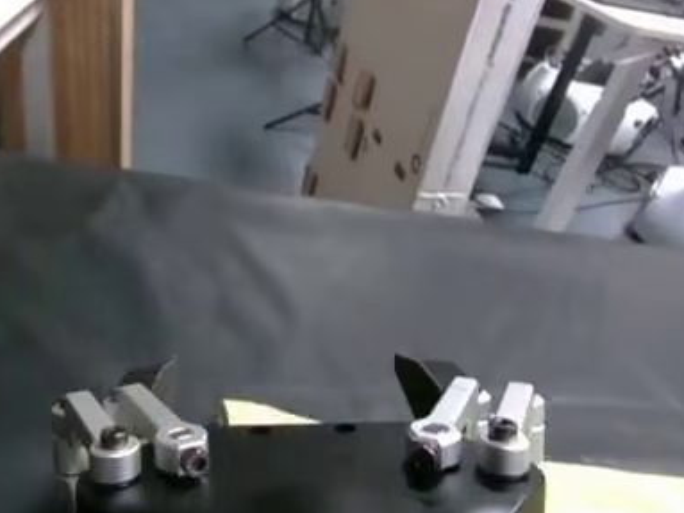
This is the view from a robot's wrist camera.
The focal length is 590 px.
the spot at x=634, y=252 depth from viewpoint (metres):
0.45
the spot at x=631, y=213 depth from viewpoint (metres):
2.31
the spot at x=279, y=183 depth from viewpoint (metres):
1.94
